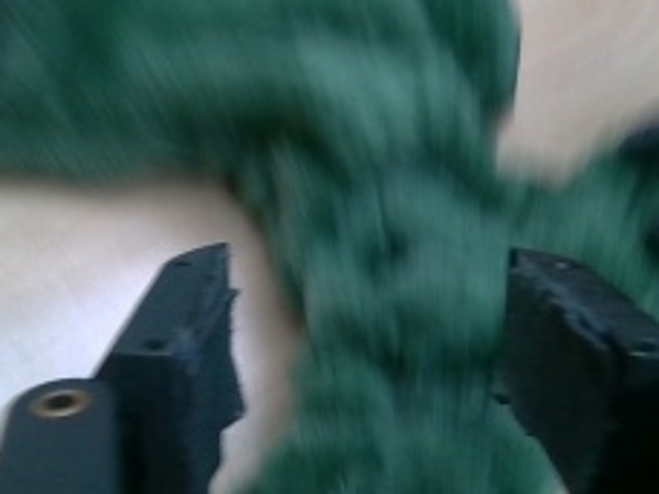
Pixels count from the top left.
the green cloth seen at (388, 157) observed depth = 17 cm
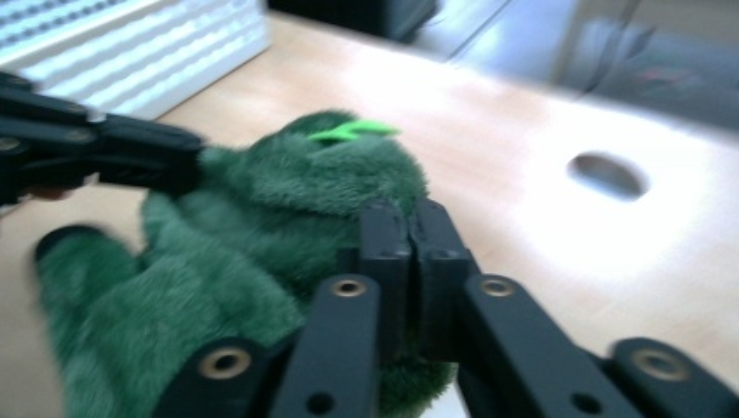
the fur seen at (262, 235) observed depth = 12 cm
